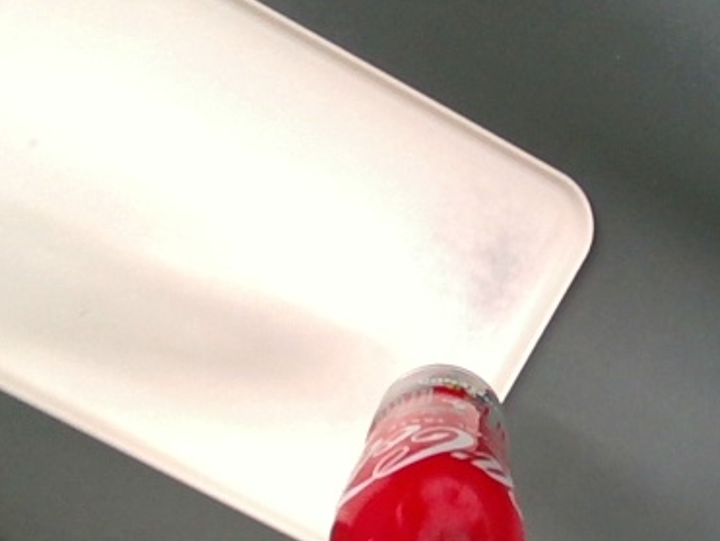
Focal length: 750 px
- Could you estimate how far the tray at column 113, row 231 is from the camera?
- 45.8cm
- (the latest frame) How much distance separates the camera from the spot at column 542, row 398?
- 43.9cm
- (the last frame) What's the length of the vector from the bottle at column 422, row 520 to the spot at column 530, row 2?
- 34.5cm
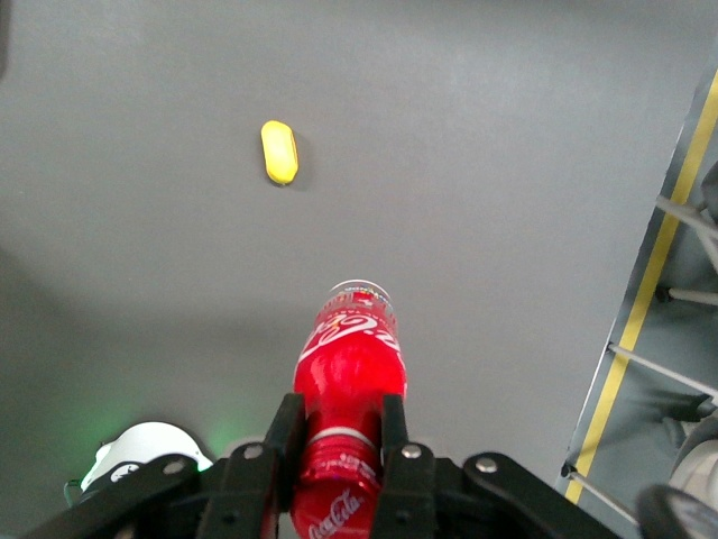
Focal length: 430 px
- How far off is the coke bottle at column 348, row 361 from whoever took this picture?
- 16.6cm
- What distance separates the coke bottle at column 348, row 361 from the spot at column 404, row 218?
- 49.5cm
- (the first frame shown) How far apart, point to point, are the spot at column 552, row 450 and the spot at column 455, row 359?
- 8.3cm
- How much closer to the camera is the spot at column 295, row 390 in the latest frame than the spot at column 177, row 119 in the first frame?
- 28.0cm
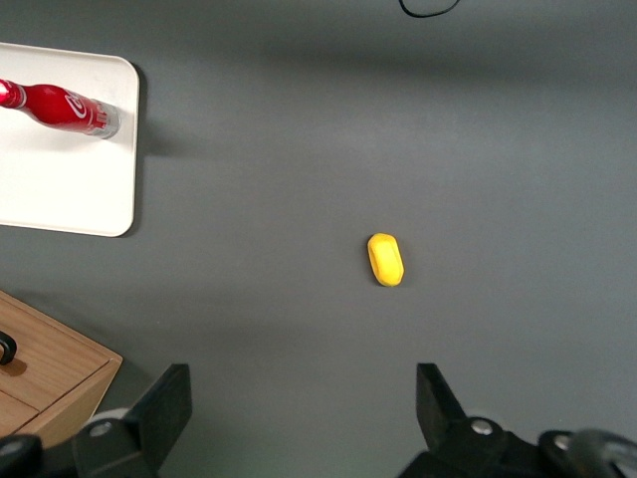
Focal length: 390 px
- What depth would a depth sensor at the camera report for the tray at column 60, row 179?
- 58.6cm
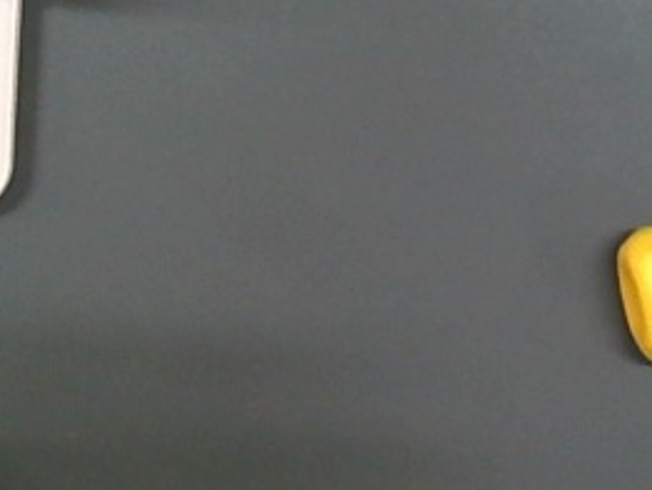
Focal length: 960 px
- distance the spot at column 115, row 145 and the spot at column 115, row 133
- 0.7cm
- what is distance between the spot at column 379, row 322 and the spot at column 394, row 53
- 16.0cm
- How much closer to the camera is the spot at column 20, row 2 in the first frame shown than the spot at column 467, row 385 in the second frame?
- 25.2cm
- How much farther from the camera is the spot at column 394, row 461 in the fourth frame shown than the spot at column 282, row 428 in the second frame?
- 47.2cm
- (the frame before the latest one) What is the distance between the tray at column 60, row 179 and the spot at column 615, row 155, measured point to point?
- 85.6cm
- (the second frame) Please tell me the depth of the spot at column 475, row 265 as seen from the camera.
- 66.4cm
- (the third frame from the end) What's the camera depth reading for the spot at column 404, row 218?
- 64.4cm
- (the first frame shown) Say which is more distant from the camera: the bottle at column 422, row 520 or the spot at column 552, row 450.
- the spot at column 552, row 450
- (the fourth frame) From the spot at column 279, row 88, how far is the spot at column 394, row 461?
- 23.9cm
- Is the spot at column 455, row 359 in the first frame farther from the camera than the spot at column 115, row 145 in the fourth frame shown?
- no
